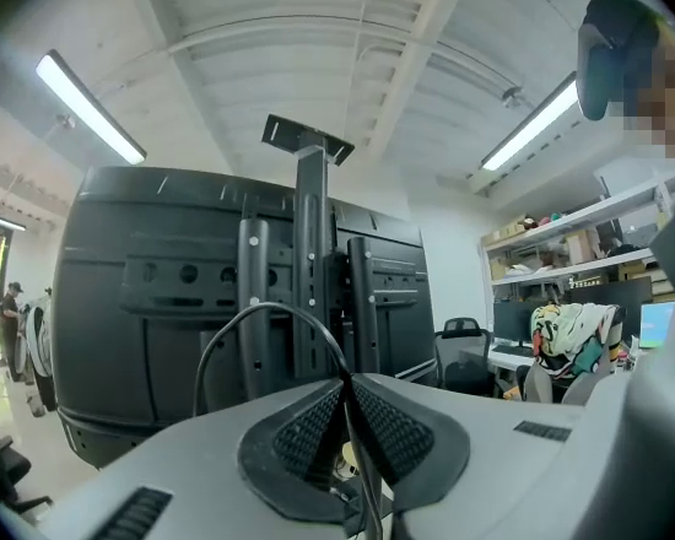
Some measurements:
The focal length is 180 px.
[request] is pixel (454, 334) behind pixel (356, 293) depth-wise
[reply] Yes
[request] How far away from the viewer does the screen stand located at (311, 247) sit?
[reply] 37.6 centimetres
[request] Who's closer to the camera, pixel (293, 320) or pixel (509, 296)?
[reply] Pixel (293, 320)
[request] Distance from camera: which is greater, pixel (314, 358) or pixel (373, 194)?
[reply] Pixel (373, 194)
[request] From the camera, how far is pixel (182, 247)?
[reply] 26.5 centimetres
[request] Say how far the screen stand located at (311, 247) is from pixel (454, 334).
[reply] 170.0 centimetres
